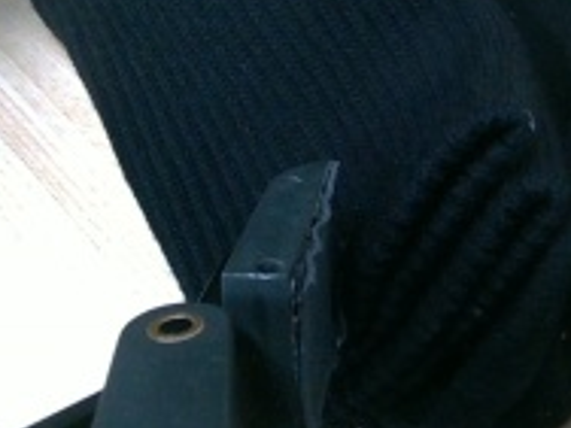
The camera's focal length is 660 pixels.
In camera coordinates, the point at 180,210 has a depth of 4.6 in.
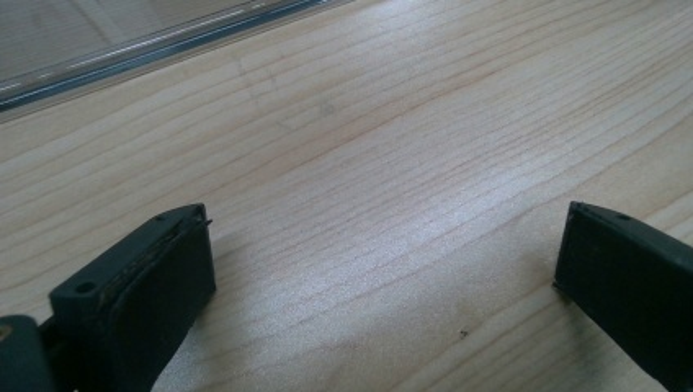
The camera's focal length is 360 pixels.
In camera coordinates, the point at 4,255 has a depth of 4.1 in.
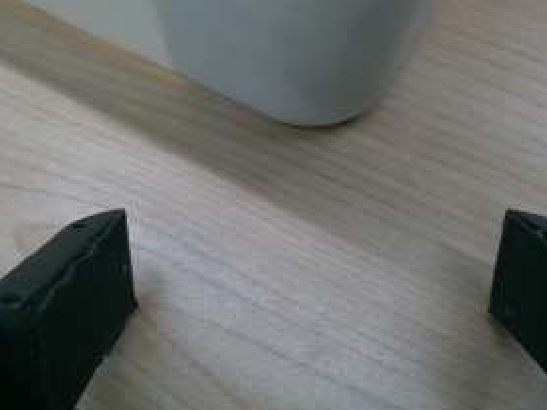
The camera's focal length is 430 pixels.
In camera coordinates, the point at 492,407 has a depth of 3.6 in.
